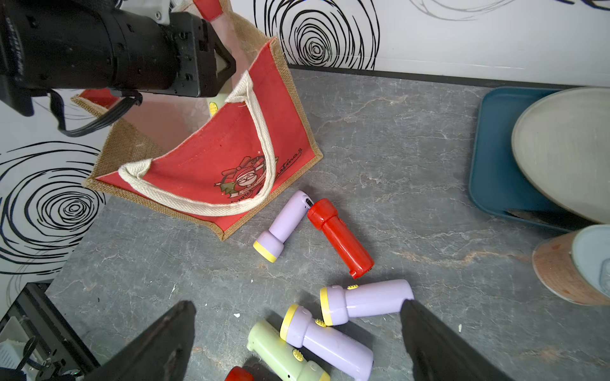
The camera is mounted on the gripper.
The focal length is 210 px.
Input: To get the red flashlight at <322, 213> onto the lilac flashlight at <303, 331>, is the required image direction down or up?
Output: Down.
Input: With respect to the picture, does the lilac torch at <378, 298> head down or up to reach the red flashlight at <322, 213>?
Output: Up.
Input: Is the lilac torch currently positioned left of the claw?
Output: No.
Input: Seen in this image, does the gripper lie right or left of the red flashlight at <322, 213>?
Output: Left.
Input: Is it true that advancing the gripper 6.8 centimetres would make its fingertips overshoot the lilac flashlight at <303, 331>?
Output: No.
